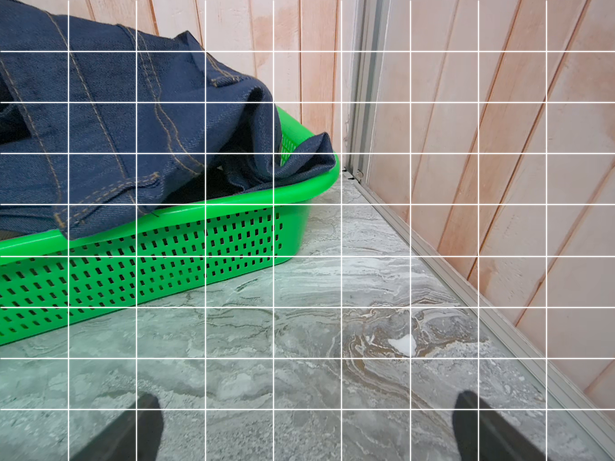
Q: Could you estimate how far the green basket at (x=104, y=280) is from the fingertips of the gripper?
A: Measured at the fingertips, my distance to the green basket at (x=104, y=280) is 19.8 centimeters.
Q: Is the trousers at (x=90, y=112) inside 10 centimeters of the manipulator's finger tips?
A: Nope.
